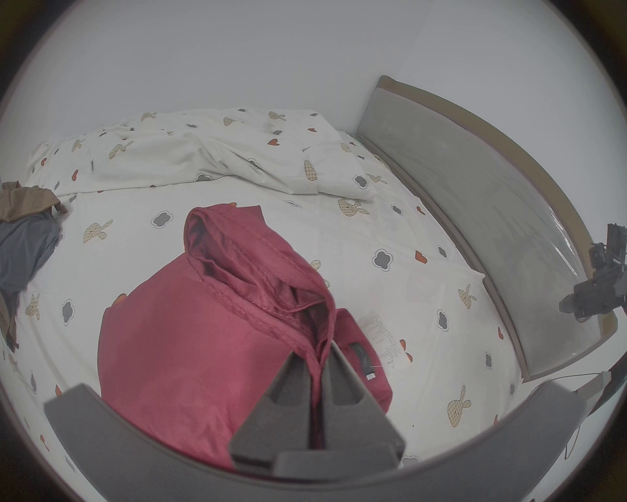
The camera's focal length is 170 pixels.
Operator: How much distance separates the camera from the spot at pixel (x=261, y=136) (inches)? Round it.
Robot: Maybe 18 inches.
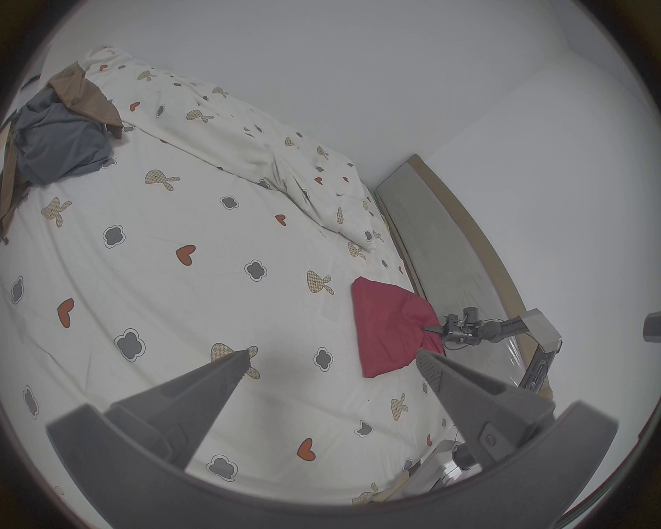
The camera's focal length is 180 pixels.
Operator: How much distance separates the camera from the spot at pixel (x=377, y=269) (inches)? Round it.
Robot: Maybe 27 inches.
